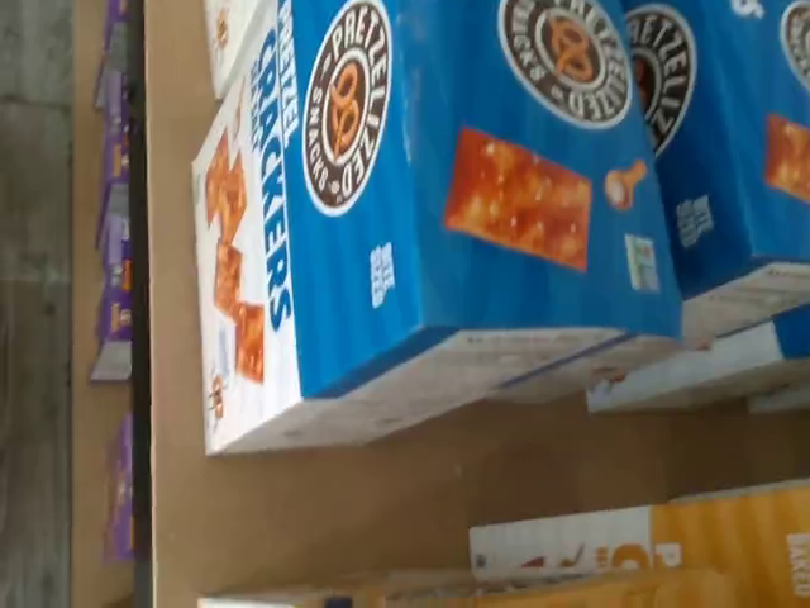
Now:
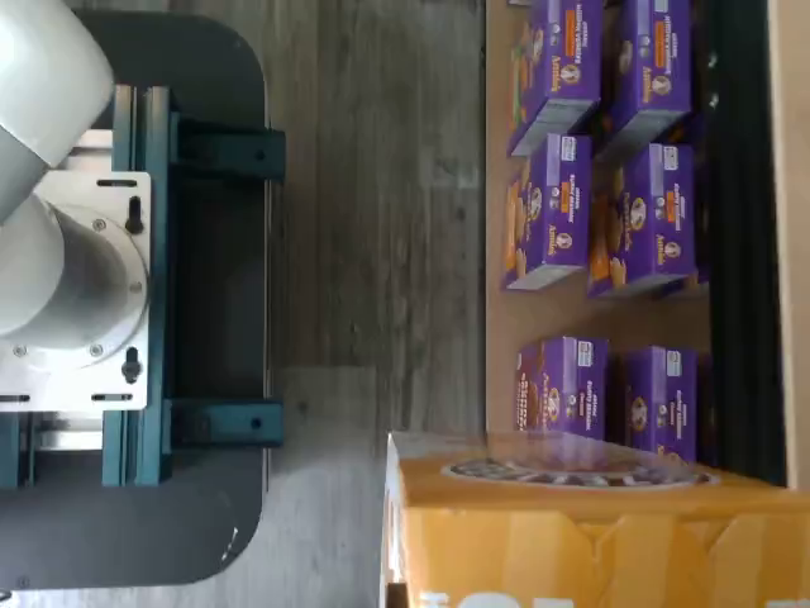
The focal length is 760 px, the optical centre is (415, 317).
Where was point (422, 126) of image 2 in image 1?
[5, 220]
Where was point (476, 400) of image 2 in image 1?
[67, 507]
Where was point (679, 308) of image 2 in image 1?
hidden
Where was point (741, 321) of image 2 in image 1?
[140, 314]
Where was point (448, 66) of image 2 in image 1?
[37, 163]
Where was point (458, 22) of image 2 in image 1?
[49, 123]
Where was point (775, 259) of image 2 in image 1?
[148, 249]
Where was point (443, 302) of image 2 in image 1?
[28, 402]
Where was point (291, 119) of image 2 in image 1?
out of view
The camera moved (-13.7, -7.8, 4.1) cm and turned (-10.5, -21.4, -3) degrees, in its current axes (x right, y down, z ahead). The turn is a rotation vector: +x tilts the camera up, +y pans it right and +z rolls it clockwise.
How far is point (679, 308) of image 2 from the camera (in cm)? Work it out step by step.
Match in image 1: hidden, so can't triangulate
Estimated depth ≈ 98.2 cm
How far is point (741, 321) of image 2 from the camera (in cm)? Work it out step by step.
Match in image 1: (140, 314)
Lens distortion: small
Without the rotation = (140, 314) rotated by (10.5, 21.4, 3) degrees = (438, 169)
Shift in x = 438 − 741 = -303 px
Pixels from centre = 438 − 415 = 23 px
Depth = (focal length × move right − pixels from centre × move ahead) ÷ shift = (760 × (-13.7) − 23 × 4.1) ÷ (-303) = (-10412 − 94.3) ÷ (-303) = -10506.3 ÷ (-303) = 34.7 cm
